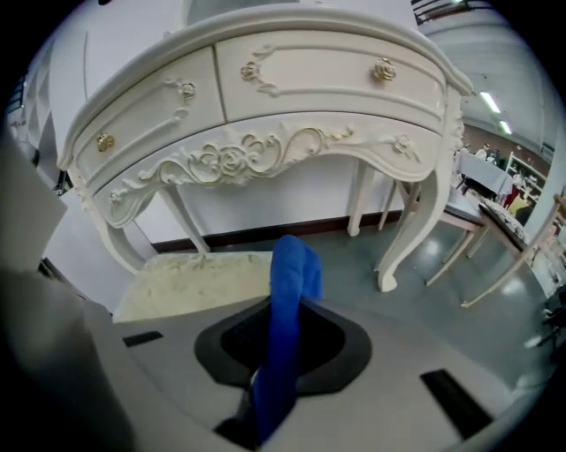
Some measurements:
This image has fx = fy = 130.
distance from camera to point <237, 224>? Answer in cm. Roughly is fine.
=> 77 cm
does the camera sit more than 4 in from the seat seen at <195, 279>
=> yes
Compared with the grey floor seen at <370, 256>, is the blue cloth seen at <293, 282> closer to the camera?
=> yes
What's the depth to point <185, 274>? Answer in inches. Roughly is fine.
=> 7 in
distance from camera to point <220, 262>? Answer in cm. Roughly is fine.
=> 19 cm
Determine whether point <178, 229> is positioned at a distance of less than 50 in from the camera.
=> yes
